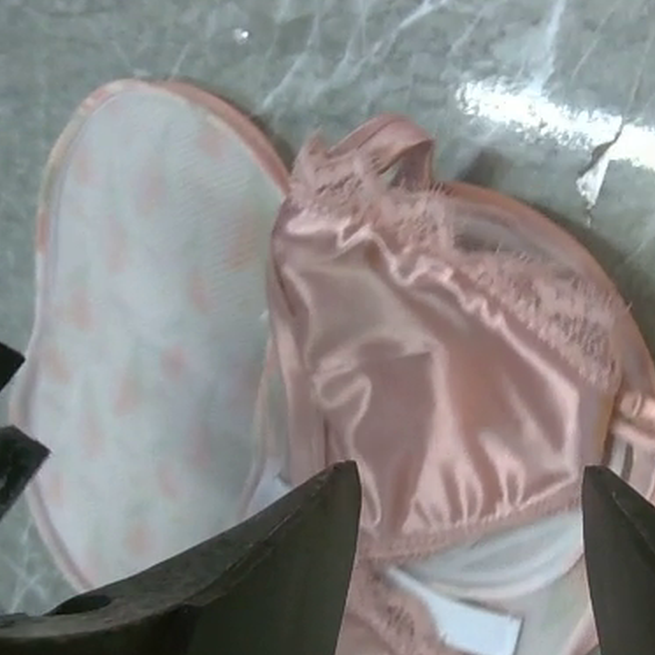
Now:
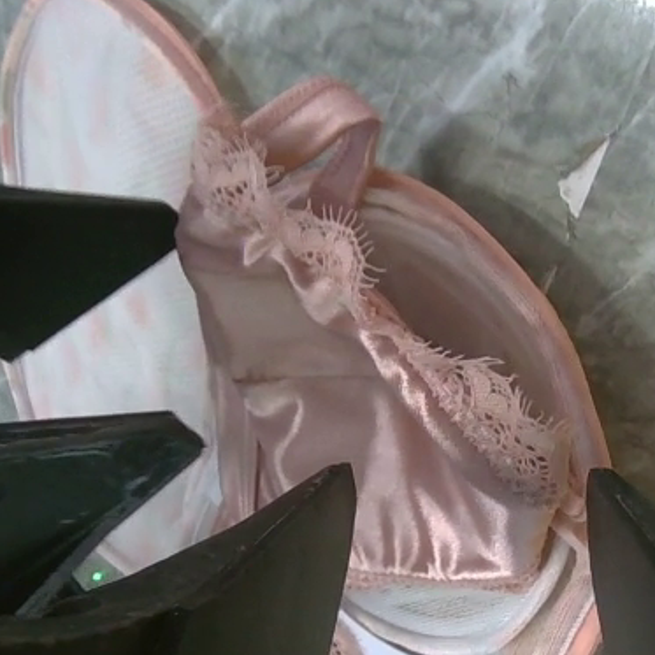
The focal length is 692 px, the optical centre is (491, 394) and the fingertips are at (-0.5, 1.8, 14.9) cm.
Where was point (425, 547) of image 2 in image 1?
[492, 488]
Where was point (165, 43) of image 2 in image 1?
[226, 118]
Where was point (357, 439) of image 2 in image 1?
[417, 411]
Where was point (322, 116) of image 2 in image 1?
[387, 142]
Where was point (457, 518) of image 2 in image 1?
[525, 441]
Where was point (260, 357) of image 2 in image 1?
[335, 346]
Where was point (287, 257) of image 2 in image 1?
[379, 231]
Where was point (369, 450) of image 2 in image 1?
[429, 419]
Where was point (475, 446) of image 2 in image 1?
[548, 344]
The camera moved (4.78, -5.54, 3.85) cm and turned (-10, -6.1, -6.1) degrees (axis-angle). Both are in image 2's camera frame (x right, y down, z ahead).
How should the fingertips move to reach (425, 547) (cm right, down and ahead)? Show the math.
Match in image 1: (492, 488)
Lens distortion: small
Corrected for the turn = (492, 488) rotated by (10, 6.1, 6.1) degrees = (562, 370)
Shift in y = 370 - 547 = -177 px
Pixels from centre = 370 - 394 = -24 px
Depth = (focal length · move down - pixels from centre · move ahead) / shift = (692 · (-5.54) - (-24) · 3.85) / (-177) = (-3833.68 - (-92.4)) / (-177) = -3741.28 / (-177) = 21.1 cm
Right of the camera = (x - centre x) · depth / focal length = (425 - 491) · 21.1 / 692 = -2.0 cm
Down from the camera = (y - centre y) · depth / focal length = (547 - 394) · 21.1 / 692 = 4.7 cm
From the fingertips = (right, down, depth) - fingertips = (-2.0, 4.7, 21.1) - (-0.5, 1.8, 14.9) = (-1.5, 2.9, 6.2) cm
If I closed now, would that point be between the fingertips? no
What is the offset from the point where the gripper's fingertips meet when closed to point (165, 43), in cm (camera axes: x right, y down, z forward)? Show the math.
Match in image 1: (226, 118)
Lens distortion: small
Corrected for the turn = (226, 118) rotated by (10, 6.1, 6.1) degrees = (326, -47)
Shift in x = 326 - 165 = 161 px
Pixels from centre = 326 - 491 = -165 px
Depth = (focal length · move right - pixels from centre · move ahead) / shift = (692 · 4.78 - (-165) · 3.85) / 161 = (3307.76 - (-635.25)) / 161 = 3943.01 / 161 = 24.5 cm
Right of the camera ≈ -11.7 cm
Down from the camera ≈ -12.6 cm
From the fingertips = (right, down, depth) - fingertips = (-11.7, -12.6, 24.5) - (-0.5, 1.8, 14.9) = (-11.2, -14.4, 9.6) cm
If I closed now, would that point be between the fingertips? no
